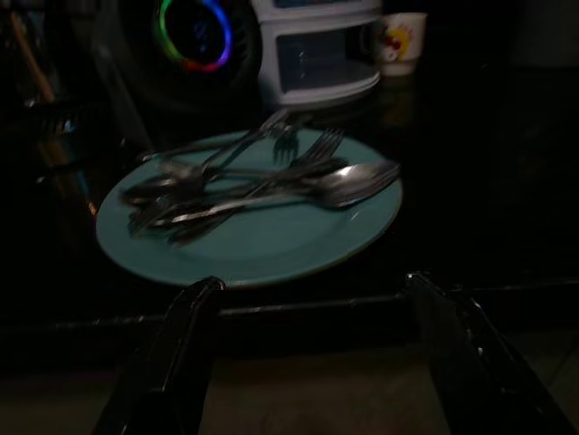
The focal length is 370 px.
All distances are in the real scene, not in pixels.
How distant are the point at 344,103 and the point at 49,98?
14.96 inches

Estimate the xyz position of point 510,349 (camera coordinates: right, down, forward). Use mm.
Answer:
(44, 26, 73)

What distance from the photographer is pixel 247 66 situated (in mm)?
392

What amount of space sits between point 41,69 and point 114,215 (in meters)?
0.31

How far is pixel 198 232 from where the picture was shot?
256 mm

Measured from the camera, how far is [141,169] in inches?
12.83

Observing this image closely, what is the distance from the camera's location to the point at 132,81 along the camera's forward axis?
0.34 meters

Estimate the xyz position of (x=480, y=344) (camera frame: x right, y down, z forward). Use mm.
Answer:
(38, 26, 74)

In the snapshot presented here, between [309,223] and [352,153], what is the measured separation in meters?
0.09

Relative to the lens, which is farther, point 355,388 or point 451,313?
point 355,388

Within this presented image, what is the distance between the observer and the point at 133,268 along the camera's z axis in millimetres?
213

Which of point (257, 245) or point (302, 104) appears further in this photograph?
point (302, 104)

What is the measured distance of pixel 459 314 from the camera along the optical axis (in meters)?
0.08

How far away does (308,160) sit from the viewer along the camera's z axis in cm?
32.1

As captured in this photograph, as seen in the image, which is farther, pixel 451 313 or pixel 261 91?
pixel 261 91

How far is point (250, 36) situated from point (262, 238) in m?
0.25

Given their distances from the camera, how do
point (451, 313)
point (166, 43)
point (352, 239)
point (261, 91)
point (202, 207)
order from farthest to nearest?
point (261, 91), point (166, 43), point (202, 207), point (352, 239), point (451, 313)

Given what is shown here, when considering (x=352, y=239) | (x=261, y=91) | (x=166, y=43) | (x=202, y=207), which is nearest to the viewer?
(x=352, y=239)

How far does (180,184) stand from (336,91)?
0.951 ft

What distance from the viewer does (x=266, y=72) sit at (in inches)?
18.80

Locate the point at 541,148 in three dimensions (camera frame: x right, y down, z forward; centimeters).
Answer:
(23.5, -6.6, 34.5)

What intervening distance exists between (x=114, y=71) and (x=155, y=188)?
13.6 centimetres

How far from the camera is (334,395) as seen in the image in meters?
0.31
